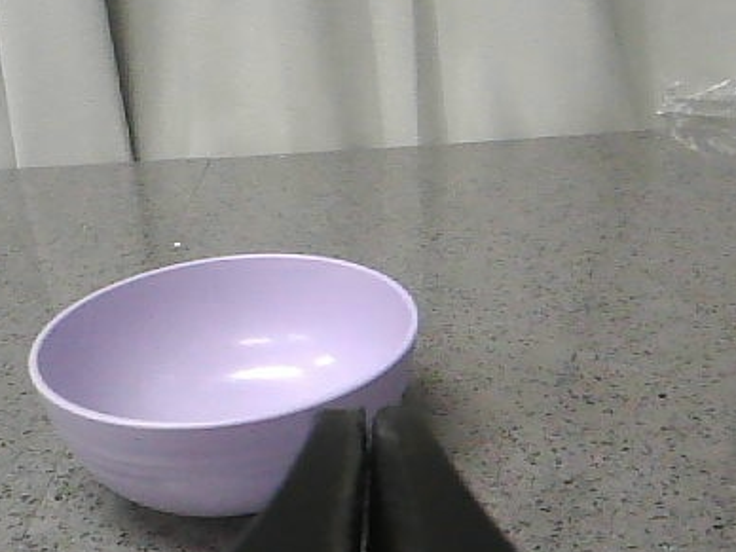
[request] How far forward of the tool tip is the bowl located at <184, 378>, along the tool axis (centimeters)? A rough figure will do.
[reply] roughly 23 cm
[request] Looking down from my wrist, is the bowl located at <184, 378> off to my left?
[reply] yes
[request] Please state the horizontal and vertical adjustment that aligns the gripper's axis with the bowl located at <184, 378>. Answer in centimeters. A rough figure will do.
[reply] left by 7 cm, then down by 11 cm
